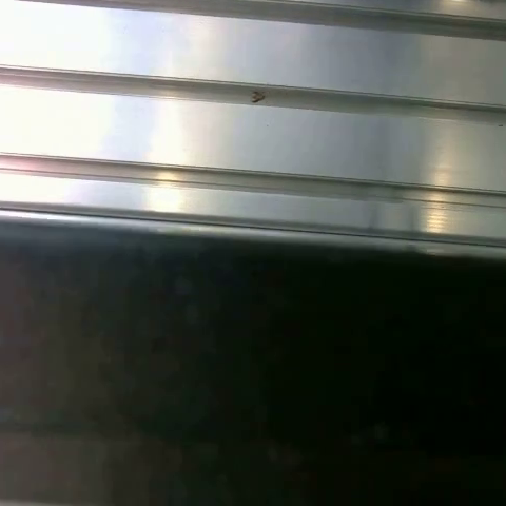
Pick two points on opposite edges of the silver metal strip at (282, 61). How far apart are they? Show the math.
Real span ≈ 2.9 cm
Edges: (281, 86), (286, 23)
Apparent span = √((286 - 281)² + (86 - 23)²) = 63 px
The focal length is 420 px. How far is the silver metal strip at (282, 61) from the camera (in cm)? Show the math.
Distance from the camera = focal length × real span / apparent span = 420 × 2.9 / 63 = 19.3 cm
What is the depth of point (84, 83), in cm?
19.4
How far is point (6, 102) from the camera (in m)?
0.193
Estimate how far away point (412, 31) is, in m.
0.192
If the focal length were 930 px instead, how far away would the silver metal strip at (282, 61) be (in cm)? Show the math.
Distance from the camera = focal length × real span / apparent span = 930 × 2.9 / 63 = 42.8 cm
